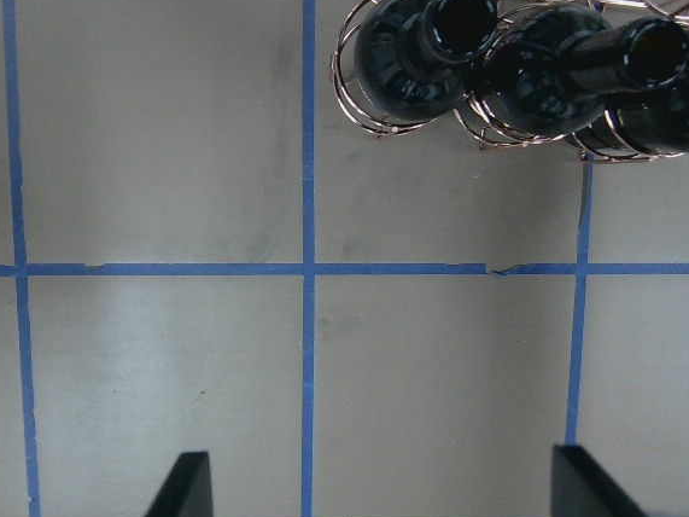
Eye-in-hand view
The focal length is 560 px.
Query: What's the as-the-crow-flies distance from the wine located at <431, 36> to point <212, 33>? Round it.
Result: ~0.29 m
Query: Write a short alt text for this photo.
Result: Dark bottles in a wire rack at the edge of a pale surface marked with a blue tape grid.
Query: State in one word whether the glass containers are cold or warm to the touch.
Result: Unknown
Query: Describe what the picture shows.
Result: Seen from above, a pale surface is divided by blue lines, with dark bottles in a copper-coloured wire holder at the top right and two dark gripper fingers at the bottom edge.
